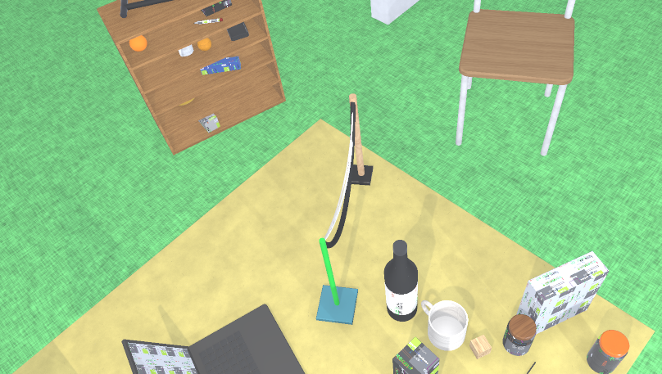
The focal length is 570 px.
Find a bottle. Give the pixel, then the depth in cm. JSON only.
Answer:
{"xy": [401, 284], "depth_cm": 125.1}

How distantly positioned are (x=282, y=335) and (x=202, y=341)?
0.201 m

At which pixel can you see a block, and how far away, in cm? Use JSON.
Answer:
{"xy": [480, 346], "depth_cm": 130.8}

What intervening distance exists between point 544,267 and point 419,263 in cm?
31.6

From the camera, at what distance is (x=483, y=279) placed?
1.445 m

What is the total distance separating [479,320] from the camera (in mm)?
1382

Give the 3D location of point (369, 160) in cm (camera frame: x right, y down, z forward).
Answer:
(11.8, -7.9, 172.1)

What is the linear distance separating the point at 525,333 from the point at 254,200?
835 mm

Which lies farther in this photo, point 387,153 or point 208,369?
point 387,153

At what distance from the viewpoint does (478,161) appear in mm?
2585

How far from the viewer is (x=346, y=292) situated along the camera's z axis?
1.450 metres

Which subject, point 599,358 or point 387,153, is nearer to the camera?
point 599,358

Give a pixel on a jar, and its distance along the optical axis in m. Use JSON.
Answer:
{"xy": [519, 335], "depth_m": 1.243}

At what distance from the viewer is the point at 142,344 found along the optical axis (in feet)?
4.226

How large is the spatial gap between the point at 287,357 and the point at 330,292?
195mm

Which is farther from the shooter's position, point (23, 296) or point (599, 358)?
point (23, 296)

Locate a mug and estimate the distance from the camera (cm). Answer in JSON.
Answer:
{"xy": [446, 324], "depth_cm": 138.1}

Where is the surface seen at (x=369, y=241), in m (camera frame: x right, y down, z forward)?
(0.104, 0.150, 1.550)

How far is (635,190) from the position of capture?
7.874ft

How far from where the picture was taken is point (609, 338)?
1204 millimetres

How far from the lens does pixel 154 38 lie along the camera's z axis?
248.8 cm
